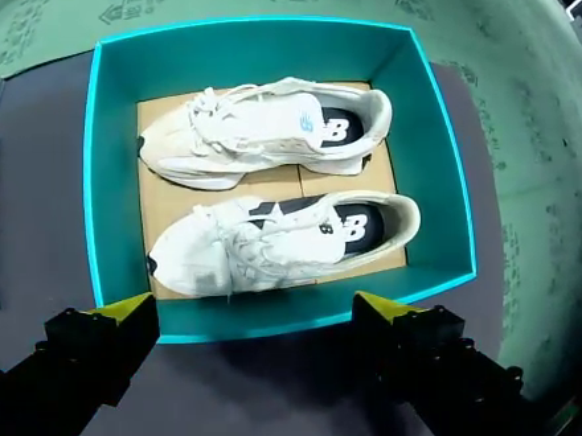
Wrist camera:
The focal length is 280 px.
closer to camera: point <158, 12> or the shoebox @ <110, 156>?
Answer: the shoebox @ <110, 156>
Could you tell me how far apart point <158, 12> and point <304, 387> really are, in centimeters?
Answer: around 176.2 cm
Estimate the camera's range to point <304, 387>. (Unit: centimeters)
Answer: around 34.8 cm
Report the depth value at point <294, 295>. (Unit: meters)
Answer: around 0.300 m
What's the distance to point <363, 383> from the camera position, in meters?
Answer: around 0.365 m
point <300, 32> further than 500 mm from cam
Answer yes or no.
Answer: no
